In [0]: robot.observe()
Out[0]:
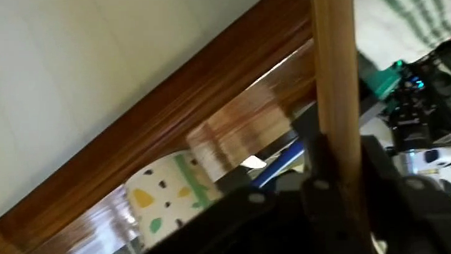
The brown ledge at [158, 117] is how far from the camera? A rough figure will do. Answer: 32 cm
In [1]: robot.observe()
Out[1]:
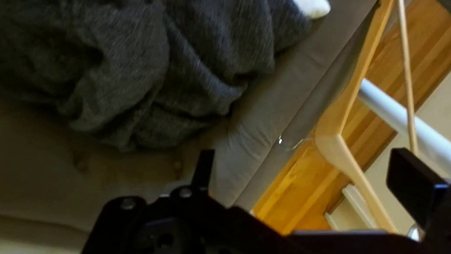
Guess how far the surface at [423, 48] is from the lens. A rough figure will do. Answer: 137 cm
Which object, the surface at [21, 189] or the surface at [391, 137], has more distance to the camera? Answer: The surface at [391, 137]
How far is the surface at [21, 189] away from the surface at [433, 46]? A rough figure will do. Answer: 158 cm
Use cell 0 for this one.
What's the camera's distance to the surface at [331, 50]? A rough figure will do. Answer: 14 cm
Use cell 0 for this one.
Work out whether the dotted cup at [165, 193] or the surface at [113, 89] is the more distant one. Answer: The surface at [113, 89]
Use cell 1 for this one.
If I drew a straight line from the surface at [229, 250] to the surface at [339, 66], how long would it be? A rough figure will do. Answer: 50 cm
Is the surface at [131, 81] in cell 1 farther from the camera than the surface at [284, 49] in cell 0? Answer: Yes
